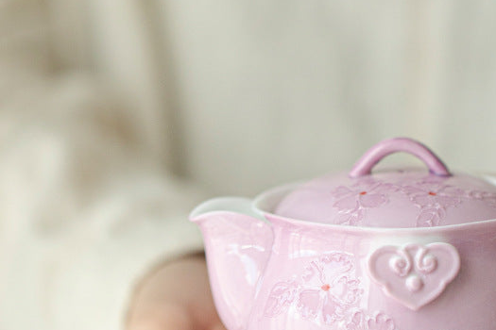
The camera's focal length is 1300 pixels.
what depth is the pink ceramic teapot at
(Unit: inches) Return JSON.
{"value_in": 15.3}

Say how far the spot at pixel (358, 277) is from the heart-shaped relief ornament near (414, 272). (Unit: inches) Return JSON.
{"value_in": 0.7}

Is the spot at pixel (358, 277) farther from the camera than the spot at pixel (95, 257), or is it the other way around? Return JSON.
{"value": "spot at pixel (95, 257)"}

How far is it from the teapot lid near (397, 194) over to the pink ceramic teapot near (386, 297)? (Unit: inches) Return JSON.
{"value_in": 1.4}

From the camera's point of view, which is nearer: the heart-shaped relief ornament or the spot at pixel (59, 299)? Return JSON.
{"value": "heart-shaped relief ornament"}

What's the camera depth reading for the teapot lid? (Unit: inches) Return JSON.
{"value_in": 16.0}

What is the direct line distance between the spot at pixel (95, 257) and the spot at pixel (59, 299)? (Unit: inches) Return JSON.
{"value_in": 1.0}

